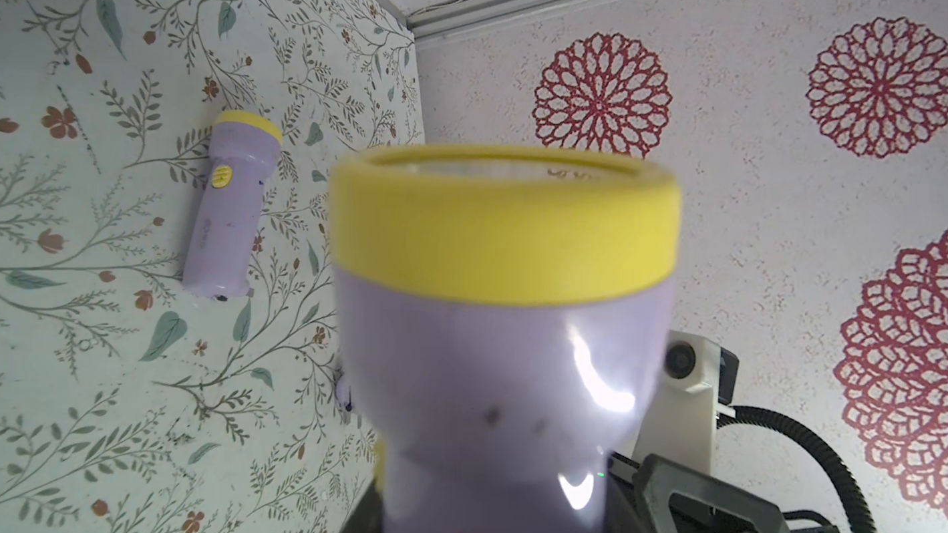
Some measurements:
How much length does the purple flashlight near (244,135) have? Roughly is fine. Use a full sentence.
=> In real life, the purple flashlight near (244,135) is about 5 in long.
